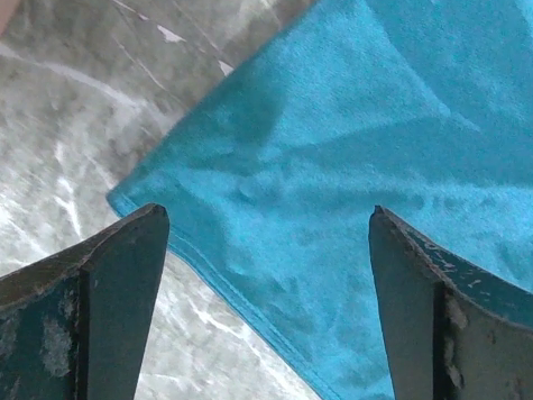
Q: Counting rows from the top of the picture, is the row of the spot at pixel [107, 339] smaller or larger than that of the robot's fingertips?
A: Larger.
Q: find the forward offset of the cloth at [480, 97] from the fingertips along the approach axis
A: 8.7 centimeters.
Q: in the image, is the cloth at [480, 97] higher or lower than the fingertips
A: Higher.
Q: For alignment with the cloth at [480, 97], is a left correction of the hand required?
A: No.
